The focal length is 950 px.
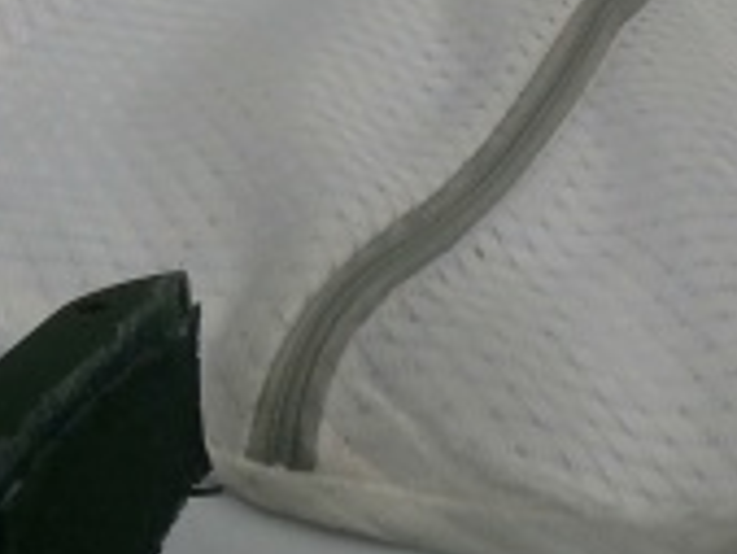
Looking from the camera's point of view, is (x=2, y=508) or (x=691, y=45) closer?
(x=2, y=508)

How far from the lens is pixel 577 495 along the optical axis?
15.4cm

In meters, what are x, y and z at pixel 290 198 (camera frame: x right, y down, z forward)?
(-0.015, -0.016, 0.195)

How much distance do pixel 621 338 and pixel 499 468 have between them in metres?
0.04

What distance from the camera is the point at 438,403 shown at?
0.17m

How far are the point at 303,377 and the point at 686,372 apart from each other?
0.226ft

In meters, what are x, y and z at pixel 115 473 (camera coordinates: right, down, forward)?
(-0.020, 0.016, 0.080)

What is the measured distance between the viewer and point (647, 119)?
215mm

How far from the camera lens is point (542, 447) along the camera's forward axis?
0.524ft

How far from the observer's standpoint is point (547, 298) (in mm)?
178

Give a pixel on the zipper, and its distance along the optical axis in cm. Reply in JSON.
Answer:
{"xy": [490, 150], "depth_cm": 20.3}

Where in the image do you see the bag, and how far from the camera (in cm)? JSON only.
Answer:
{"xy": [451, 67], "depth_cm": 22.4}

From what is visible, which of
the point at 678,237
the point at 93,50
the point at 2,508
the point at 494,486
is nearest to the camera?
the point at 2,508

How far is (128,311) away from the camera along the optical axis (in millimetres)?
86

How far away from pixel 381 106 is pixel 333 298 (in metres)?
0.06

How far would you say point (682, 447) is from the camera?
159 millimetres

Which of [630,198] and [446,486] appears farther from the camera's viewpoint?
[630,198]

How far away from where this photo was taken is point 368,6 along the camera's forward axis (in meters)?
0.24

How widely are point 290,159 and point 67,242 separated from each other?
0.05 meters
